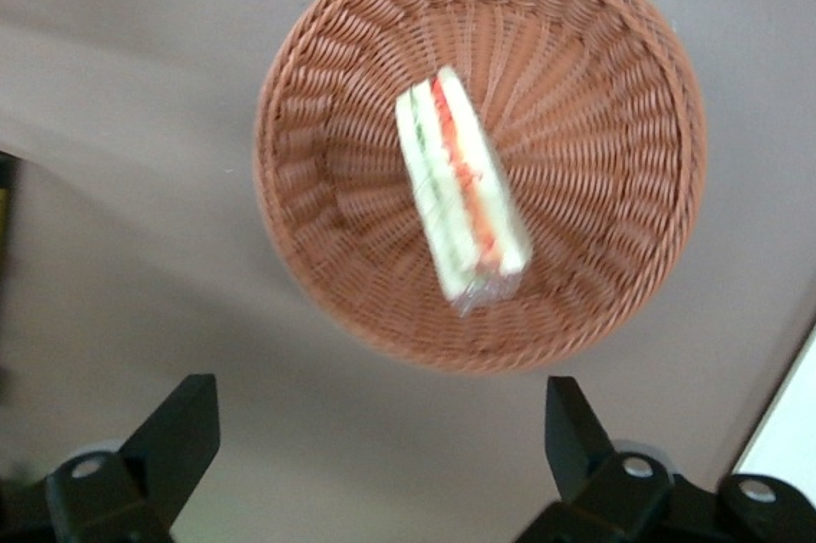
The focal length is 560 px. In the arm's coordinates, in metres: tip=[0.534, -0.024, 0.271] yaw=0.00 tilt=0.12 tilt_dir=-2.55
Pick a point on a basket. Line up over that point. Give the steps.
Basket: at (596, 55)
Going straight down, the gripper lands at: (433, 232)
Gap right in the picture ~ 0.103 m
Gap up in the picture ~ 0.099 m
Picture right, in the arm's axes = (cos(yaw), sin(yaw)) = (cos(0.00), sin(0.00)) = (1.000, 0.000)
Picture up, in the arm's axes = (-sin(yaw), cos(yaw)) = (0.000, 1.000)
Move = gap right * picture right + gap up * picture up = 0.103 * (1.000, 0.000) + 0.099 * (0.000, 1.000) = (0.103, 0.099) m
Goal = tip + move = (0.534, -0.024) + (0.103, 0.099) = (0.637, 0.075) m
Length of the move = sqrt(0.103**2 + 0.099**2) = 0.143 m
Lined up to begin with (within 0.02 m)? 0.143 >= 0.02, so no
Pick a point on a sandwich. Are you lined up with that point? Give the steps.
Sandwich: at (459, 190)
Going straight down, the gripper lands at: (433, 232)
Gap right in the picture ~ 0.013 m
Gap up in the picture ~ 0.021 m
Picture right, in the arm's axes = (cos(yaw), sin(yaw)) = (cos(0.00), sin(0.00)) = (1.000, 0.000)
Picture up, in the arm's axes = (-sin(yaw), cos(yaw)) = (0.000, 1.000)
Move = gap right * picture right + gap up * picture up = 0.013 * (1.000, 0.000) + 0.021 * (0.000, 1.000) = (0.013, 0.021) m
Goal = tip + move = (0.534, -0.024) + (0.013, 0.021) = (0.547, -0.003) m
Length of the move = sqrt(0.013**2 + 0.021**2) = 0.025 m
Lined up (within 0.02 m)? 0.025 >= 0.02, so no
